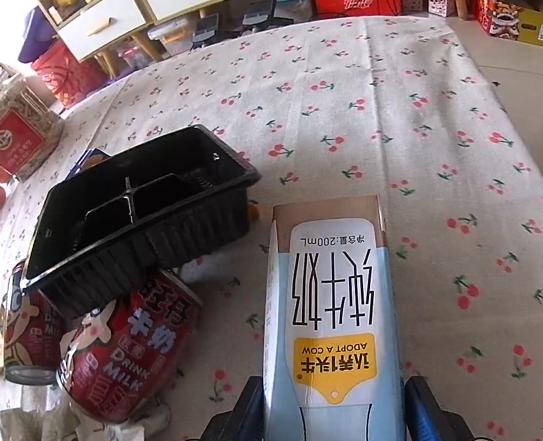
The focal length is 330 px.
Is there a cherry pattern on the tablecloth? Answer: Yes, the tablecloth has small red cherries on it.
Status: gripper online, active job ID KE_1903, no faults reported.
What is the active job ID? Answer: The active job ID is KE_1903.
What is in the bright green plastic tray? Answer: The plastic tray is black, not green.
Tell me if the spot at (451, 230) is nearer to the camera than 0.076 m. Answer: nope
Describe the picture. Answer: A light blue and white milk carton is held by a gripper over a table with a cherry-patterned cloth, with a black plastic tray and red cans to the left.
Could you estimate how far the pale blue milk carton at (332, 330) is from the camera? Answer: about 0.102 m
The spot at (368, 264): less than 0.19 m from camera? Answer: yep
